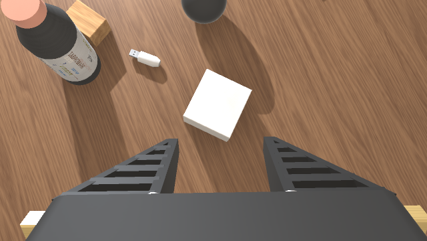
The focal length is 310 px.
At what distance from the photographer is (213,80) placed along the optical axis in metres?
0.36

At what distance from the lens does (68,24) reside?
0.29 meters

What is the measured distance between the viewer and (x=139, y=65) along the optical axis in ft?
1.29

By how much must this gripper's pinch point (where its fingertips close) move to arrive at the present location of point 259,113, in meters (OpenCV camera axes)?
(0.055, -0.019, 0.265)

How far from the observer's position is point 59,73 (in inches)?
13.47

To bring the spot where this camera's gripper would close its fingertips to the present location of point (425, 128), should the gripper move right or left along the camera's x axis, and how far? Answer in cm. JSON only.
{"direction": "right", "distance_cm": 27.0}

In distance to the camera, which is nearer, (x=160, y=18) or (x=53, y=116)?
(x=53, y=116)

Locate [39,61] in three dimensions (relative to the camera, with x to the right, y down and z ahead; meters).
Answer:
(-0.215, -0.073, 0.384)

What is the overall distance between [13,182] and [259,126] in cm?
29.4

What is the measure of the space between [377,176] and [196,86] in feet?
0.82

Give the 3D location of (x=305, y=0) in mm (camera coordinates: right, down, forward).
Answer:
(126, -164, 426)

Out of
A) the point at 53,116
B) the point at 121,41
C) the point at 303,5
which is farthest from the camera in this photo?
the point at 303,5

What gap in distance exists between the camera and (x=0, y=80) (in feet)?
1.24

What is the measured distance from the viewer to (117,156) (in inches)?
14.52

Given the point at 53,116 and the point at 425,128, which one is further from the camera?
the point at 425,128

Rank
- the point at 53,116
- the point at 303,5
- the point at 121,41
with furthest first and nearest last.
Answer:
the point at 303,5 > the point at 121,41 > the point at 53,116

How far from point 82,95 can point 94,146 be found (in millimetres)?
65

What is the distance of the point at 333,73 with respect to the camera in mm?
408

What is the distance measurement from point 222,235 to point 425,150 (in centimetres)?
42.8

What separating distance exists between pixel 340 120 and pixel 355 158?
5.1 cm

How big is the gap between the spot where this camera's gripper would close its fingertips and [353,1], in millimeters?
399

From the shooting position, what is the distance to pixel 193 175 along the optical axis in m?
0.37

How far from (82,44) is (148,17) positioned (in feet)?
0.37

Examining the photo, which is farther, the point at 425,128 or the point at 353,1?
the point at 353,1

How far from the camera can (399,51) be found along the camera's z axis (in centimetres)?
42.0

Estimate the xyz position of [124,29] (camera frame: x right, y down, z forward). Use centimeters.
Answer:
(-11.4, -11.6, 40.0)
